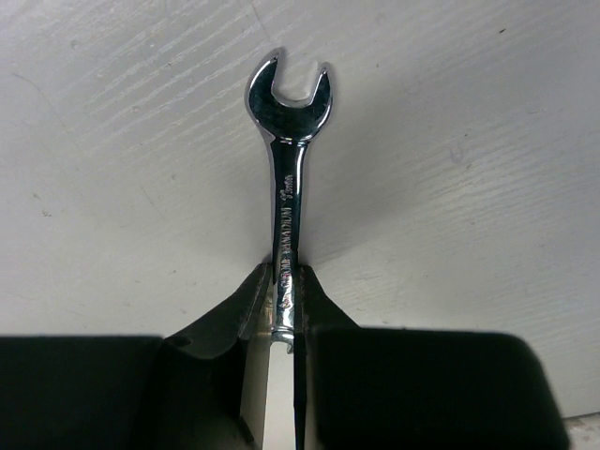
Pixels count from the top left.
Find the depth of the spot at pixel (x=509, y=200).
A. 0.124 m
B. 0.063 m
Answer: A
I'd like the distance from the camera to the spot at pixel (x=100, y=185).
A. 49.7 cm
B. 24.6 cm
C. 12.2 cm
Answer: C
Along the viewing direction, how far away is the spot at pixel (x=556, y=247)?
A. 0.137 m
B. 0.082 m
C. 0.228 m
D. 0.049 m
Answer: A
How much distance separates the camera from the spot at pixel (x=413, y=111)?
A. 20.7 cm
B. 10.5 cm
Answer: B
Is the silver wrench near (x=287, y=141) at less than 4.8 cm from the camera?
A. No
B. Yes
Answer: A
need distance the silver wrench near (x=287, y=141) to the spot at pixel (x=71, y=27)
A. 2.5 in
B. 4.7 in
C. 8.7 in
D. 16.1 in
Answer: A
